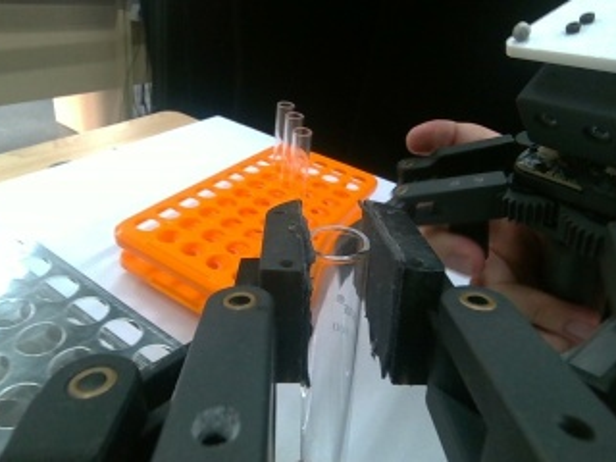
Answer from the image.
Q: What's the depth of the spot at pixel (326, 79) in this frame, in cm?
A: 121.6 centimetres or so.
Q: Depth to the spot at pixel (597, 112), please. Give it in cm.
A: Approximately 13.6 centimetres.
Q: Distance from the spot at pixel (597, 112) to the spot at pixel (95, 139), in cm?
A: It's about 57.4 centimetres.
Q: What's the depth to the spot at pixel (372, 228), in cm?
A: Around 9.8 centimetres.
